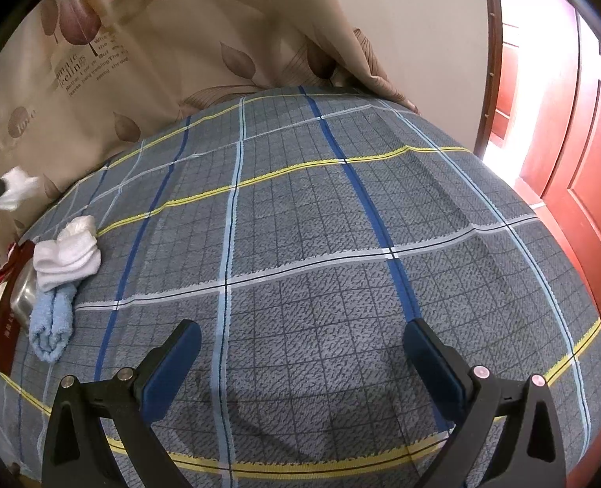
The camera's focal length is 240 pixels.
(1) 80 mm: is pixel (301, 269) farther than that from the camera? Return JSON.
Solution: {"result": true}
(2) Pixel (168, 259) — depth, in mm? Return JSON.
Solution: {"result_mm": 170}
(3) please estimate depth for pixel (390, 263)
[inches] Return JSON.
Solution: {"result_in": 5}
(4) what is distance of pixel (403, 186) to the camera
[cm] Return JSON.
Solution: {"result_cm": 18}
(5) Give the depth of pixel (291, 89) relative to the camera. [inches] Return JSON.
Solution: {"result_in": 15}
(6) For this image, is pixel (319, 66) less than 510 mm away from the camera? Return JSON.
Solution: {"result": true}
